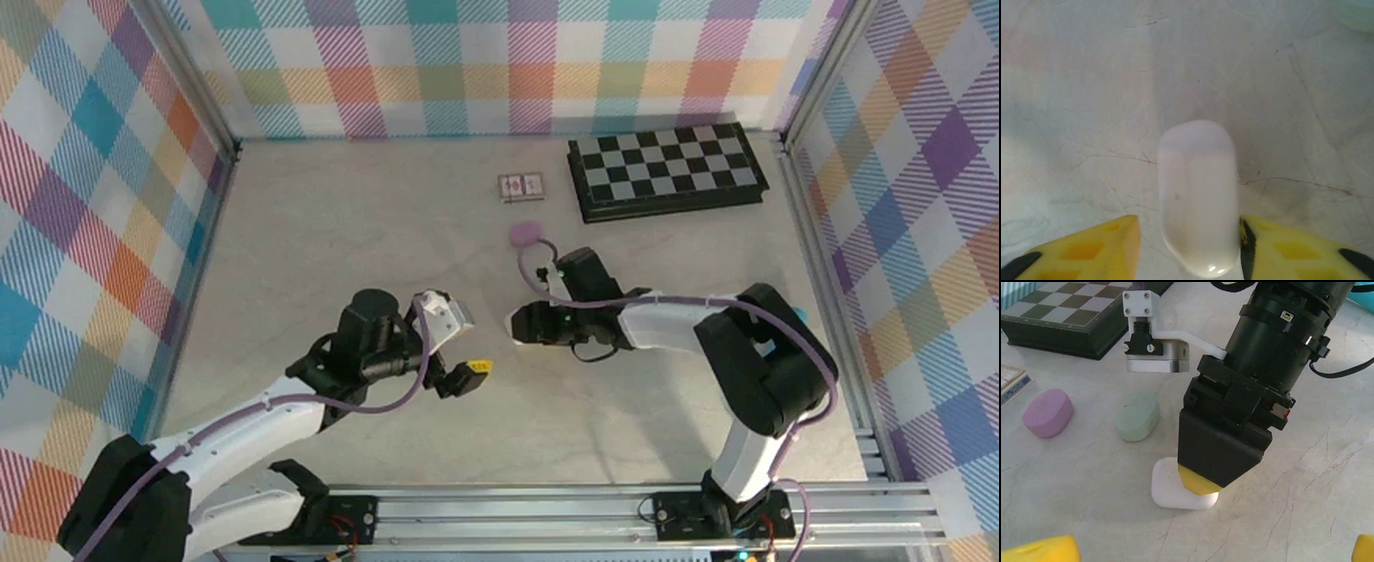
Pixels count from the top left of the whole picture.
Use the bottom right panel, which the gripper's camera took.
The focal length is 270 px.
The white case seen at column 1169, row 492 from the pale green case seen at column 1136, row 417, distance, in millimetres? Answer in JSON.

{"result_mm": 93}

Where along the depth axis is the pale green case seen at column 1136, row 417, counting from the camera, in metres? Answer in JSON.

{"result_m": 0.279}

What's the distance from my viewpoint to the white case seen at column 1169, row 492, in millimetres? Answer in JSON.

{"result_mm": 233}

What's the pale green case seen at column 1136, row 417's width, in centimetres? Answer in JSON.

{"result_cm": 4.0}

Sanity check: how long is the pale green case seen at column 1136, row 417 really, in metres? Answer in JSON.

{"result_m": 0.061}

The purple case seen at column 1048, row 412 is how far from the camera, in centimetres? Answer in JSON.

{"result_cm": 29.5}

